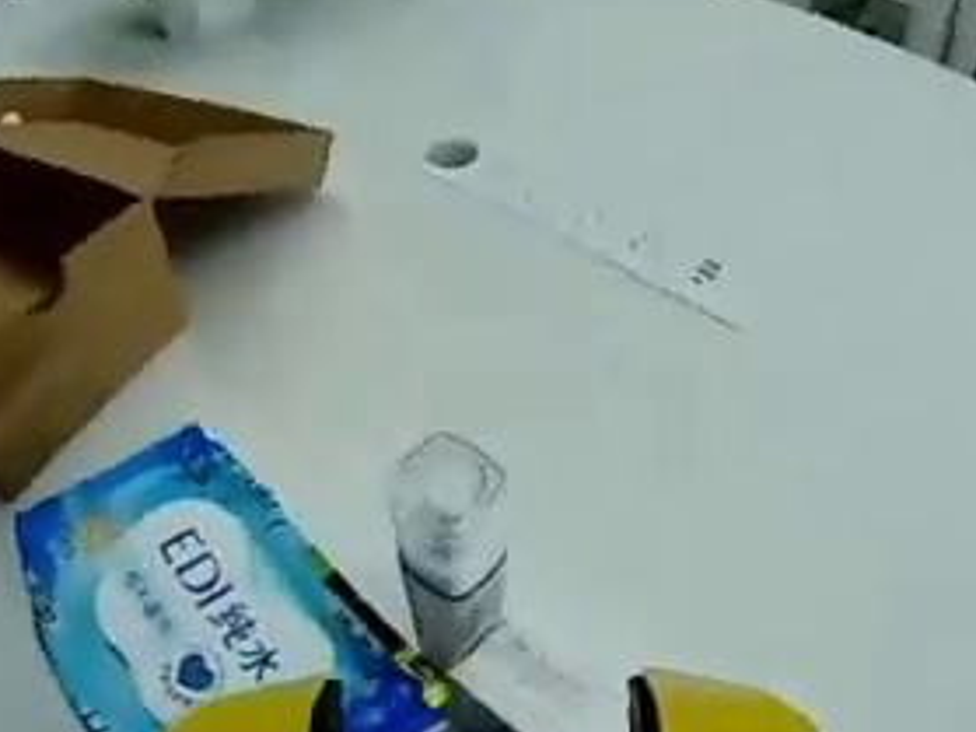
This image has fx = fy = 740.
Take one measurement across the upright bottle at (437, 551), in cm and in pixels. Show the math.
Actual size ≈ 3.2 cm
Endpoints: (395, 553), (503, 548)
Size in the image = √((503 − 395)² + (553 − 548)²) = 108 px
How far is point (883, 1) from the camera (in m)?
2.417
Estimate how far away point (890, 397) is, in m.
0.370
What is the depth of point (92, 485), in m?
0.280
